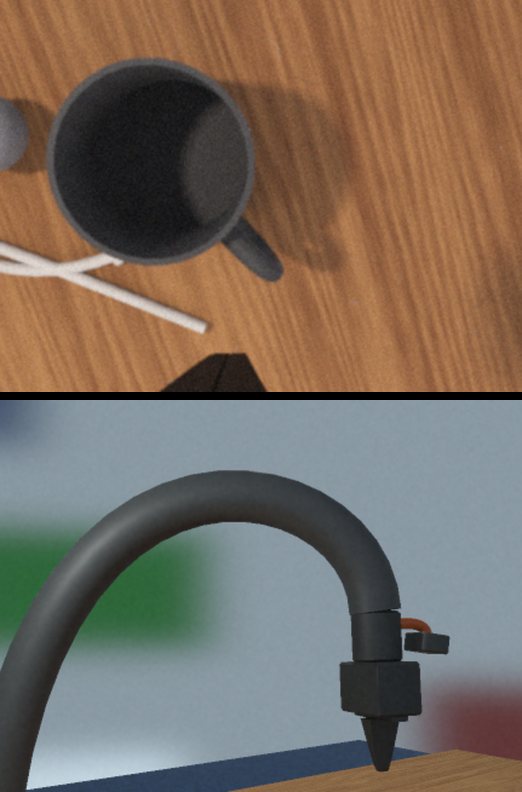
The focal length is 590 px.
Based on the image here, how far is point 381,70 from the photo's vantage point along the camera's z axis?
0.324m

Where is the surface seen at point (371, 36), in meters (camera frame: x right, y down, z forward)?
(0.059, -0.085, 0.322)

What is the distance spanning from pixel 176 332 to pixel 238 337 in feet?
0.116

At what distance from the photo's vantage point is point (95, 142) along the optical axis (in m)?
0.310

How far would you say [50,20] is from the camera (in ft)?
1.044

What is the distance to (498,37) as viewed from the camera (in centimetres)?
32.3

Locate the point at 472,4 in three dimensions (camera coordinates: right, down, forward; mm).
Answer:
(113, -102, 320)

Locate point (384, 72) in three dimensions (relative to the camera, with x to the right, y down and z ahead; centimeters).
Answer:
(6.7, -6.7, 32.4)

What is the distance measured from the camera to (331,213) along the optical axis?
0.332 m

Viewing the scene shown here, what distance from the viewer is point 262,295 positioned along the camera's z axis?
1.102ft

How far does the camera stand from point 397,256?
33.5cm

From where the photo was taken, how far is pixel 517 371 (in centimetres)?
34.3

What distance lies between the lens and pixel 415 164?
12.96 inches
